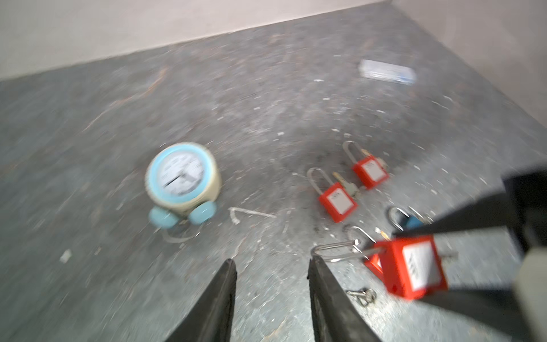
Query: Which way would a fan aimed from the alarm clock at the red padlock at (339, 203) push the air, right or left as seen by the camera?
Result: right
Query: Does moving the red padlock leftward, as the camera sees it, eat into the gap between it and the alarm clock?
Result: yes
